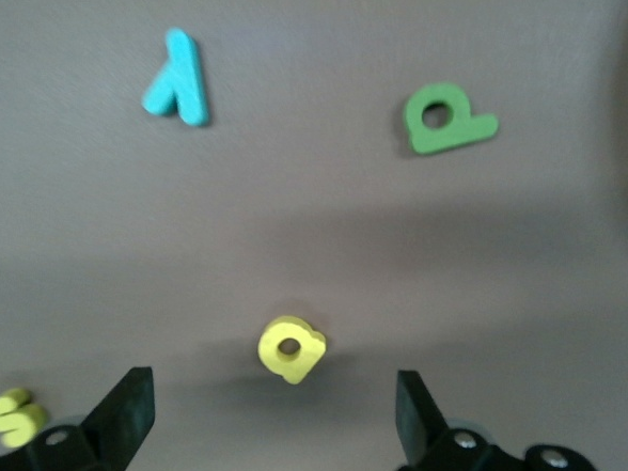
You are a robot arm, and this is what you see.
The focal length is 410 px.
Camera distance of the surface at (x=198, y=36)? 6.3 inches
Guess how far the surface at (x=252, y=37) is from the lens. 6.3 inches
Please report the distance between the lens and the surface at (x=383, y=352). 7.1 inches
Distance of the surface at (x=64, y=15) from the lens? 6.3 inches
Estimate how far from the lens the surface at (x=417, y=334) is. 7.0 inches
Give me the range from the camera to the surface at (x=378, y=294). 6.9 inches
